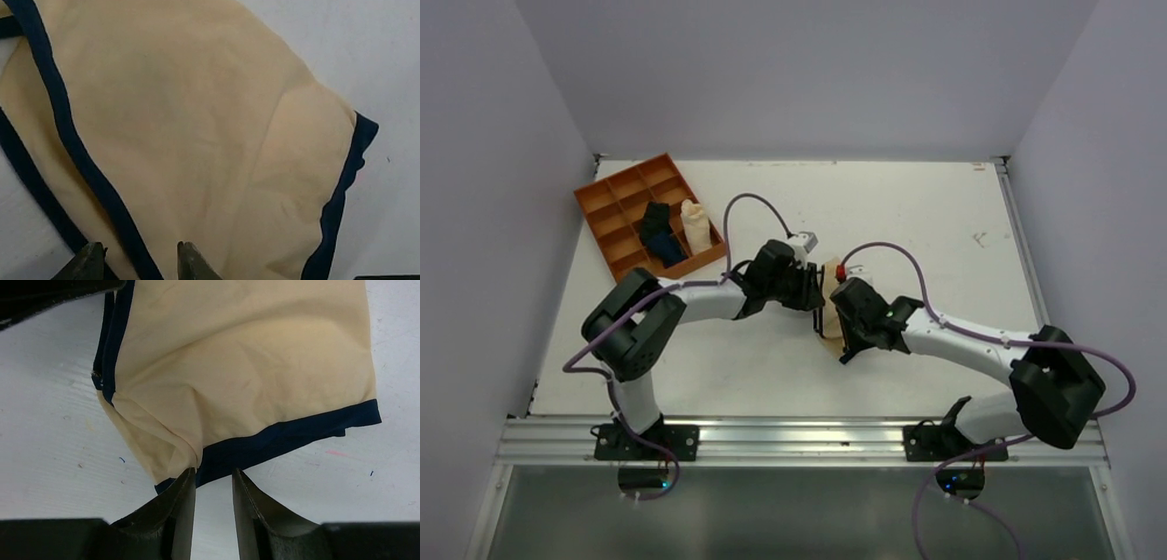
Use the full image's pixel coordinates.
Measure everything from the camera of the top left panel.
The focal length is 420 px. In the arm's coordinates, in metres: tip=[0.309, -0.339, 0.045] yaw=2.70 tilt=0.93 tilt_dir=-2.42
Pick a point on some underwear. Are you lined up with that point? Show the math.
Underwear: at (179, 109)
Going straight down, the gripper lands at: (111, 236)
Offset right in the image ≈ 0.034 m
Offset up in the image ≈ 0.055 m
Image right, in the arm's axes = (cos(yaw), sin(yaw)) = (cos(2.70), sin(2.70)) = (-0.904, 0.427)
Image up, in the arm's axes = (-sin(yaw), cos(yaw)) = (-0.427, -0.904)
Move = offset right · image right + offset up · image up = 0.034 · (-0.904, 0.427) + 0.055 · (-0.427, -0.904) = (-0.054, -0.035) m
Goal = tip + move = (0.309, -0.339) + (-0.054, -0.035) = (0.255, -0.374) m
Length of the move = √((-0.054)² + (-0.035)²) = 0.064 m
Lined up (within 0.02 m)? 0.064 ≥ 0.02, so no
